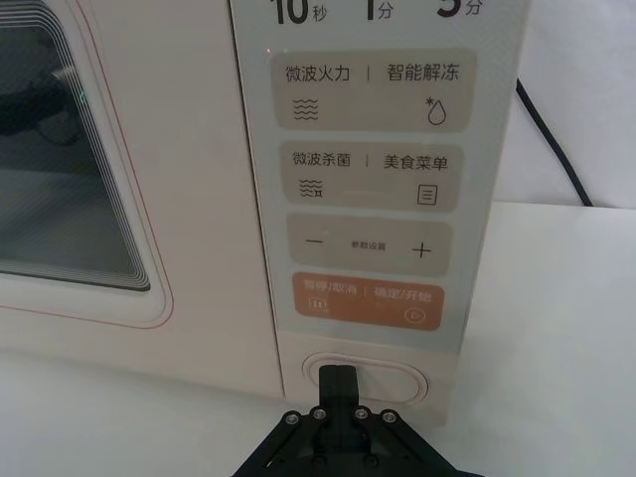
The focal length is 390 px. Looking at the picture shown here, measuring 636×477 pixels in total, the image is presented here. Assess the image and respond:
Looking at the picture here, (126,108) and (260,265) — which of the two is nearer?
(126,108)

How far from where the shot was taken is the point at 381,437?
0.444ft

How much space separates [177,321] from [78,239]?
0.062 metres

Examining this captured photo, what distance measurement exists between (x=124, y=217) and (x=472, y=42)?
0.481 ft

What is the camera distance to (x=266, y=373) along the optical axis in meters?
0.195

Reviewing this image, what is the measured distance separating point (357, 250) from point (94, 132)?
0.110 metres

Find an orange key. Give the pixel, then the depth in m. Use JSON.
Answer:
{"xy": [369, 301], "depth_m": 0.156}

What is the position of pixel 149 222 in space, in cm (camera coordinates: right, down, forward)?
(-7.1, -0.9, 16.2)

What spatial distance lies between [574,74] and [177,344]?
1.274ft

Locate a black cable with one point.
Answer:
(554, 139)

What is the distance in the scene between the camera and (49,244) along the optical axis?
0.644 ft

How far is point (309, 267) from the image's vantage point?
0.505 ft

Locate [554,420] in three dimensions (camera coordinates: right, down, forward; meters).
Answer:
(0.123, 0.093, 0.205)

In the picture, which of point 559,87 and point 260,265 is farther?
point 559,87

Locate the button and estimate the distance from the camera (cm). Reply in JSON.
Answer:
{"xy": [399, 381], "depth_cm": 17.7}

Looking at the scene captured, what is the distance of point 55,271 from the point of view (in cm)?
20.7

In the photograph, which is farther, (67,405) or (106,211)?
(67,405)

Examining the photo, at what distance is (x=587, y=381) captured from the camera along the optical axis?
225 millimetres

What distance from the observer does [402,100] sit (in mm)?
114

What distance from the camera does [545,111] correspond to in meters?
0.369
